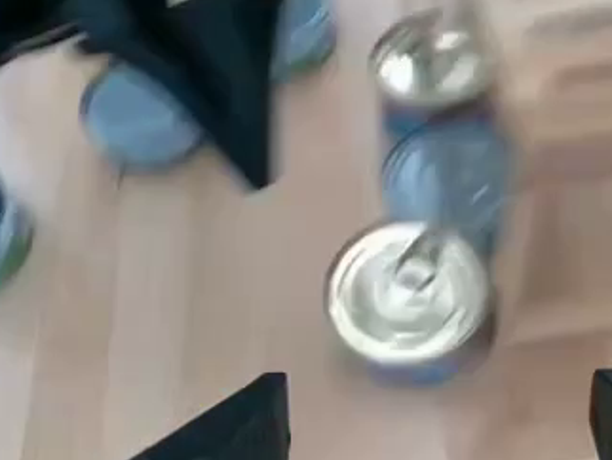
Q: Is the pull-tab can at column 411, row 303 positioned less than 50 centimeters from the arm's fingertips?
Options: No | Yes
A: Yes
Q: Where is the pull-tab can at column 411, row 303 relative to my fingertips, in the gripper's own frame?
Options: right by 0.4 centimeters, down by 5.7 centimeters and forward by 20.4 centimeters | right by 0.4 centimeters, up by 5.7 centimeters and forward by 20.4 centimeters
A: right by 0.4 centimeters, down by 5.7 centimeters and forward by 20.4 centimeters
